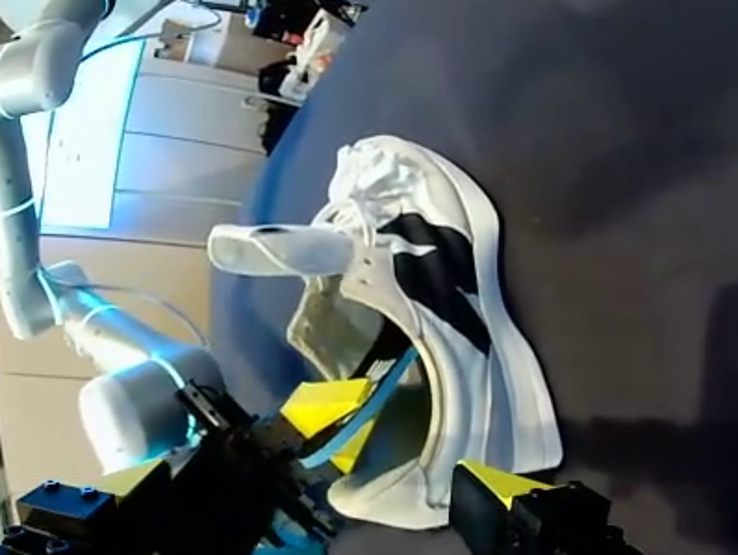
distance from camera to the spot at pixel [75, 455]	64.1 inches
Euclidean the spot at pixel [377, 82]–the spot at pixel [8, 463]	103.2 inches
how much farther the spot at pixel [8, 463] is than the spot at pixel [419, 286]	45.4 inches
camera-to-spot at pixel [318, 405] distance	6.9 inches
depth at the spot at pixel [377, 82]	15.8 inches
